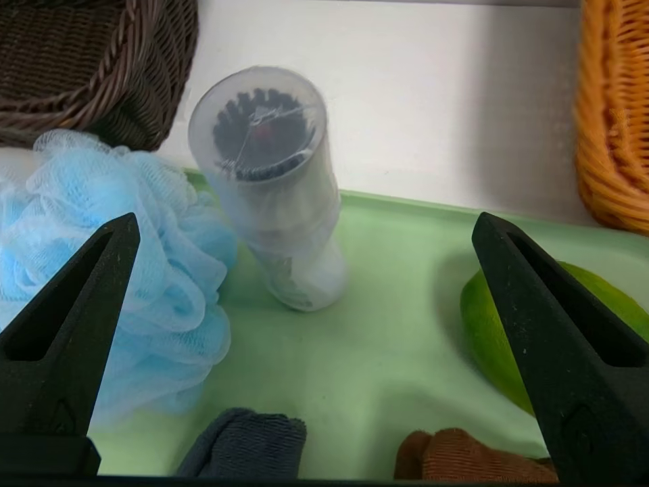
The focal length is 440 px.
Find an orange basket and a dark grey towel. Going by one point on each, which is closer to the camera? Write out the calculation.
Orange basket: pixel (637, 53), depth ≈ 25.9 cm
Dark grey towel: pixel (249, 445), depth ≈ 19.0 cm
Compare the depths: 19.0 < 25.9
Closer to the camera: dark grey towel
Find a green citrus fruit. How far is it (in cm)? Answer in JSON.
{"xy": [483, 329], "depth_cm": 19.0}
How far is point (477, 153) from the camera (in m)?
0.267
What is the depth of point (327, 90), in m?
0.307
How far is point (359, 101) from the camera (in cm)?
29.8
